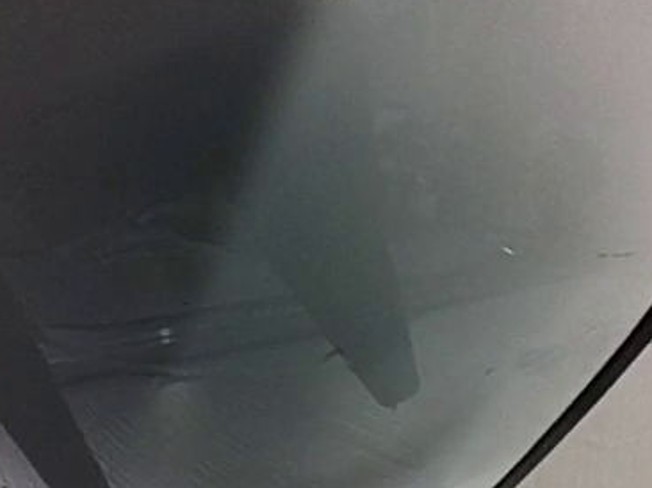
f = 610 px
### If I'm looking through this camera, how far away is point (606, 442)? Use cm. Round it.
19 centimeters

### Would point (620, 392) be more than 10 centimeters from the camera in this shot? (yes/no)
yes

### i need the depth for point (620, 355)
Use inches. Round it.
3 inches

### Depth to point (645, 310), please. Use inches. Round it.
3 inches

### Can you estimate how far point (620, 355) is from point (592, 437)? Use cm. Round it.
12 centimeters

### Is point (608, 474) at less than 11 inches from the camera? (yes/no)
yes

